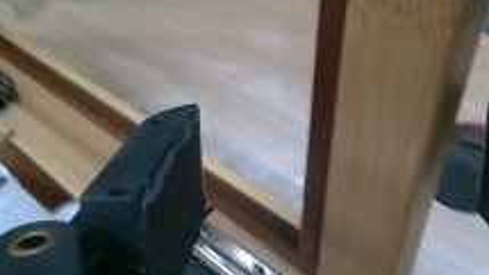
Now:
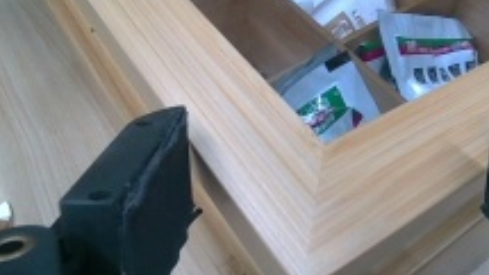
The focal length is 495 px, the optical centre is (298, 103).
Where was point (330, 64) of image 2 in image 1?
out of view
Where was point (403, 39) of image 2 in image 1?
out of view
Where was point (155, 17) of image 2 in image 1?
out of view
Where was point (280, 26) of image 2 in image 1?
out of view
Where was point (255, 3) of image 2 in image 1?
out of view
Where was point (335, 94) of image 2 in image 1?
out of view
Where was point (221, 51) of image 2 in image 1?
out of view
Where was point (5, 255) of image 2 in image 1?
on the gripper
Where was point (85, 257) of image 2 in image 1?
on the gripper
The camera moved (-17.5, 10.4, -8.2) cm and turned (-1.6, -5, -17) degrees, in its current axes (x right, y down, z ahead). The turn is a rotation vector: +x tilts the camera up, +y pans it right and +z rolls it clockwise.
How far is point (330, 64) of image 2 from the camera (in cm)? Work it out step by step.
Same point in image 1: out of view, so can't triangulate
Depth by eye ≈ 18.0 cm
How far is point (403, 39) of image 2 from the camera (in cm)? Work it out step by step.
Same point in image 1: out of view, so can't triangulate
Depth by eye ≈ 19.5 cm
